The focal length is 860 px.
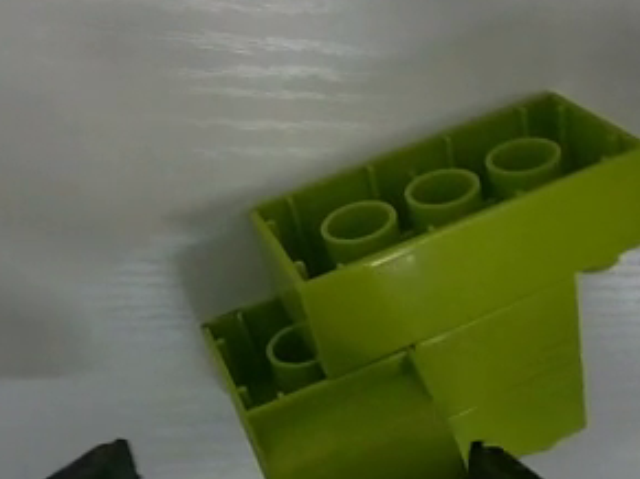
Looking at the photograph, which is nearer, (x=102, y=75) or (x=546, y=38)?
(x=102, y=75)

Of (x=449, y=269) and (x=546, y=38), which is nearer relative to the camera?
(x=449, y=269)

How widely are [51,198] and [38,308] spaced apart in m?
0.021

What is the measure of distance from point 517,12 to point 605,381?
0.097 metres

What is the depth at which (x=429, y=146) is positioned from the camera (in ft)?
0.535

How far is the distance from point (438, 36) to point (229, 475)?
0.324ft

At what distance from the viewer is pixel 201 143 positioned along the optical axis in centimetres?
15.0

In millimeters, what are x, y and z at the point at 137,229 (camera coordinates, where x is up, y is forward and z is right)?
(1, 152, -32)

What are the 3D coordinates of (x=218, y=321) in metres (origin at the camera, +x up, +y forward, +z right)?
(-0.016, 0.163, -0.019)

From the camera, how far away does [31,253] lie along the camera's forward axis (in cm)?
14.8

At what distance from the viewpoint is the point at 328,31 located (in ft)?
0.491

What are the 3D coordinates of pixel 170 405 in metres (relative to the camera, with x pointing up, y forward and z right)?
(-0.033, 0.170, -0.030)

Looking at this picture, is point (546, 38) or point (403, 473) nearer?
point (403, 473)

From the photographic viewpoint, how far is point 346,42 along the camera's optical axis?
0.152m

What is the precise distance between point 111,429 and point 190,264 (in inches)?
1.50

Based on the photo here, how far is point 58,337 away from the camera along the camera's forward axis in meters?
0.156

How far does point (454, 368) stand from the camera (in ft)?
0.488

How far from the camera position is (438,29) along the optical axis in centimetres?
15.6

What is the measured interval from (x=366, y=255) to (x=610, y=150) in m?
0.046

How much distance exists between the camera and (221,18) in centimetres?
14.3
